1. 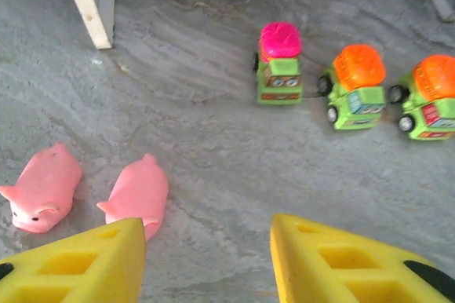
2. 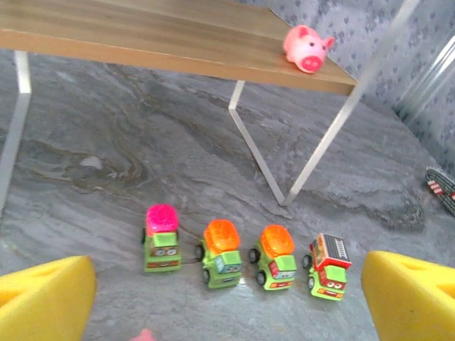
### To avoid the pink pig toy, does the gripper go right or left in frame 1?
right

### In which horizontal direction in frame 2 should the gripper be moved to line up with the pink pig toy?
right

